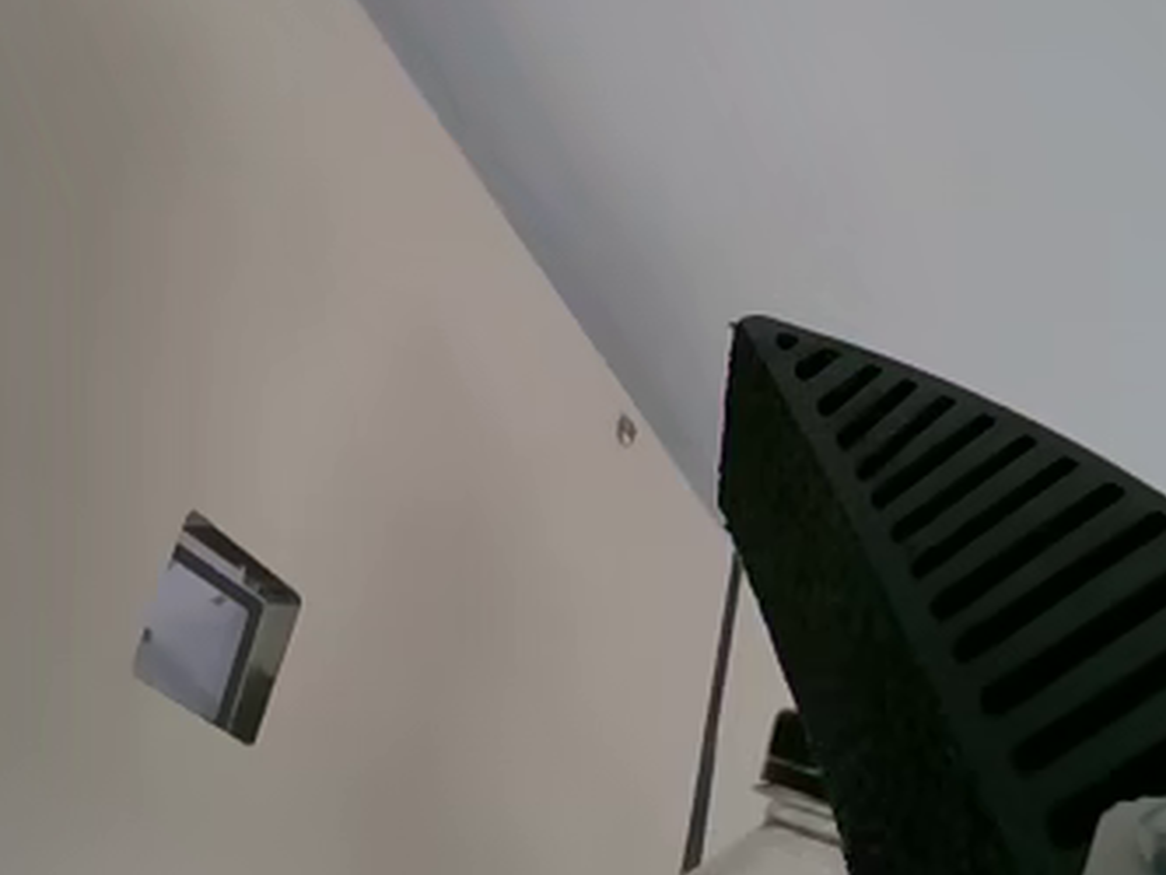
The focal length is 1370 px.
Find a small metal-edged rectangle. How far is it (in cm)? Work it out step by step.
Location: (222, 631)
Opposite edges: (189, 708), (245, 550)
Span in the image = sqrt((245 - 189)**2 + (708 - 550)**2) = 168 px
Real span ~ 4.9 cm
Distance = focal length * real span / span in the image = 1370 * 4.9 / 168 = 40.0 cm
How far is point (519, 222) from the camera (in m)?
0.59
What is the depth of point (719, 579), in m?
0.70
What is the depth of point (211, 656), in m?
0.40
